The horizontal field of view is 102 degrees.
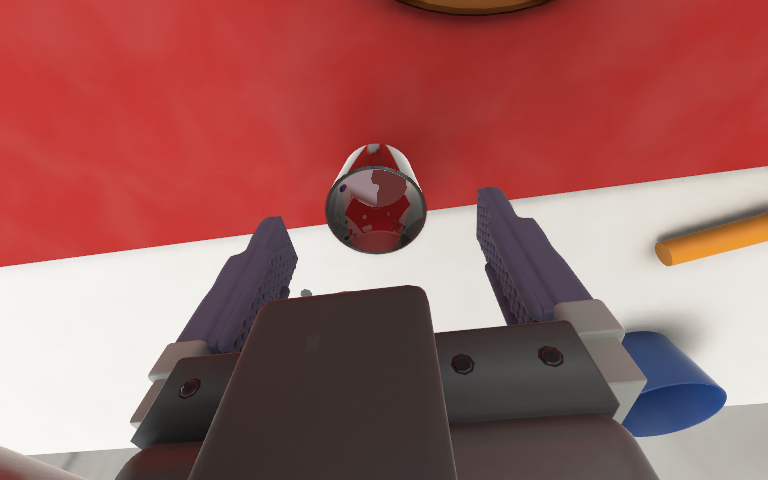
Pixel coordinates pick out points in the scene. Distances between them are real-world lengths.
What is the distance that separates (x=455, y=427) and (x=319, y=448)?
30mm

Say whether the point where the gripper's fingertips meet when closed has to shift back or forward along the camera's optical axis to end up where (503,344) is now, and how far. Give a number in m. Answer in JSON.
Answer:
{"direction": "back", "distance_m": 0.090}

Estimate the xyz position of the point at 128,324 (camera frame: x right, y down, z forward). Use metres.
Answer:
(-0.252, 0.083, 0.309)

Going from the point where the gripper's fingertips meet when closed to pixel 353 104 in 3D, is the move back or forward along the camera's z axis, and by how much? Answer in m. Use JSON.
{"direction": "forward", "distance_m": 0.027}

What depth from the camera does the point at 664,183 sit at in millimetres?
221

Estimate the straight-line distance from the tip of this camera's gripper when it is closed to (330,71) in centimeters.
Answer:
9.3

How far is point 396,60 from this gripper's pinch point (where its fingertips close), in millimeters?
93

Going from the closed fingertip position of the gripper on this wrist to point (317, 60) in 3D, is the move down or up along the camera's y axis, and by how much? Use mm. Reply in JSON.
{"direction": "up", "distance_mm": 92}

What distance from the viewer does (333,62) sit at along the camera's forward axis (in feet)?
0.566

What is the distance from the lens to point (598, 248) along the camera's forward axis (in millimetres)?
254

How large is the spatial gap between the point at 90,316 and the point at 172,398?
13.15 inches

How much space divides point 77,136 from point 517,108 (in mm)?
272

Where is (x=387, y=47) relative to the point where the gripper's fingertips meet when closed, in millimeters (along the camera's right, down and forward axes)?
(3, -97, 10)

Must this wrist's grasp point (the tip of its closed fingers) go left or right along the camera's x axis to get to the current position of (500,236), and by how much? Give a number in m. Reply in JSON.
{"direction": "right", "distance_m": 0.044}

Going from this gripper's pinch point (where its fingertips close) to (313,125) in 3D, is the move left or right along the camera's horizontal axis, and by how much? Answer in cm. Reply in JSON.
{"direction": "left", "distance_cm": 4.2}

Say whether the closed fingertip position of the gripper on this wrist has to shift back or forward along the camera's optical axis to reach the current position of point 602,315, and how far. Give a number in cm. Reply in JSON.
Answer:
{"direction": "back", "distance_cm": 7.9}

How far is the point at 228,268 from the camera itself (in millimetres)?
123

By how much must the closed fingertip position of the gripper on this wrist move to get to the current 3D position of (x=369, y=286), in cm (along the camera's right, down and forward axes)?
(-1.1, 4.8, 12.1)

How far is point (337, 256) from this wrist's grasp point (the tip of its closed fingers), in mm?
110

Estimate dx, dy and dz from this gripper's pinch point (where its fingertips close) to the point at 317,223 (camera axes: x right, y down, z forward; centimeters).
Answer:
(-4.8, -0.5, 7.5)
